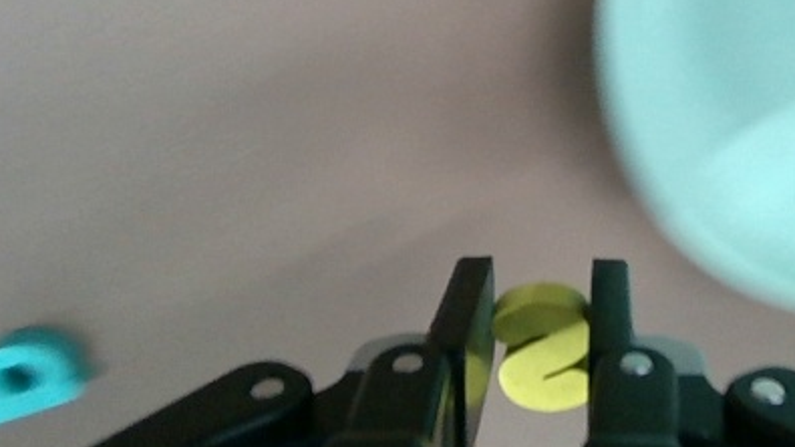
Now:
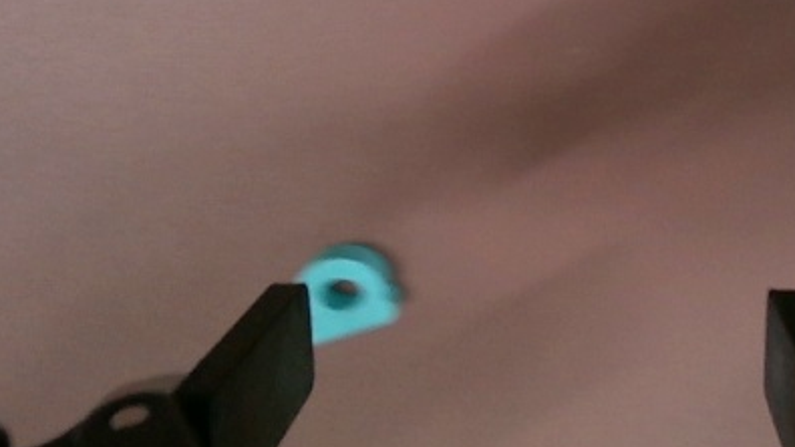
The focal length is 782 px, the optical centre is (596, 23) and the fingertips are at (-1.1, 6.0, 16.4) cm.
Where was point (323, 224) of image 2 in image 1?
[1, 310]
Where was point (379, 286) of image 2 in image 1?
[62, 368]
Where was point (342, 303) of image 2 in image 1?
[19, 386]
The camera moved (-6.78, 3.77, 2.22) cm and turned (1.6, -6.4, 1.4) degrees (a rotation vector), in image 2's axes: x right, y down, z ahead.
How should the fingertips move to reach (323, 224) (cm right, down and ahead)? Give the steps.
Same point in image 1: (1, 310)
Lens distortion: small
Without the rotation = (1, 310) rotated by (-1.6, 6.4, -1.4) degrees = (130, 326)
Disparity in x = 130 − 323 = -193 px
Pixels from centre = 130 − 596 = -466 px
Depth = (focal length × move right − pixels from centre × move ahead) / disparity = (782 × (-6.78) − (-466) × 2.22) / (-193) = (-5301.96 − (-1034.52)) / (-193) = -4267.44 / (-193) = 22.1 cm
Right of the camera = (x − centre x) × depth / focal length = (323 − 596) × 22.1 / 782 = -7.7 cm
Down from the camera = (y − centre y) × depth / focal length = (224 − 23) × 22.1 / 782 = 5.7 cm
Offset = (right, down, depth) − fingertips = (-7.7, 5.7, 22.1) − (-1.1, 6.0, 16.4) = (-6.6, -0.3, 5.7) cm
Is that point where the fingertips would close? no
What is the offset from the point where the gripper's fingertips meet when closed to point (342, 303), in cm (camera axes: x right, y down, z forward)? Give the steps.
Same point in image 1: (19, 386)
Lens distortion: small
Without the rotation = (19, 386) rotated by (-1.6, 6.4, -1.4) degrees = (146, 398)
Disparity in x = 146 − 342 = -196 px
Pixels from centre = 146 − 596 = -450 px
Depth = (focal length × move right − pixels from centre × move ahead) / disparity = (782 × (-6.78) − (-450) × 2.22) / (-196) = (-5301.96 − (-999)) / (-196) = -4302.96 / (-196) = 22.0 cm
Right of the camera = (x − centre x) × depth / focal length = (342 − 596) × 22.0 / 782 = -7.1 cm
Down from the camera = (y − centre y) × depth / focal length = (303 − 23) × 22.0 / 782 = 7.9 cm
Offset = (right, down, depth) − fingertips = (-7.1, 7.9, 22.0) − (-1.1, 6.0, 16.4) = (-6.0, 1.9, 5.6) cm
Is that point where the fingertips would close? no
